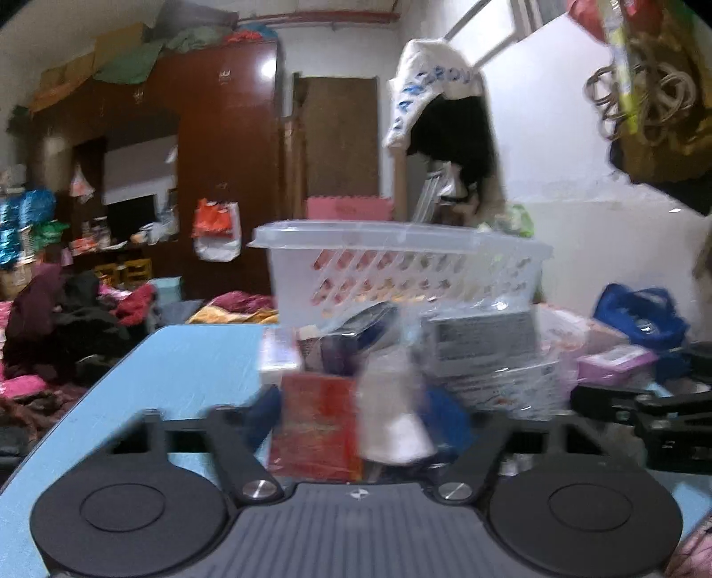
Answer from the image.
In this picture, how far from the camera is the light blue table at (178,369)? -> 282 mm
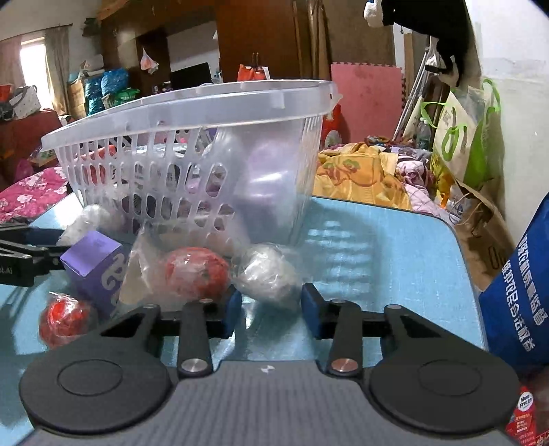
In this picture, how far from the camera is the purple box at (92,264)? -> 135 mm
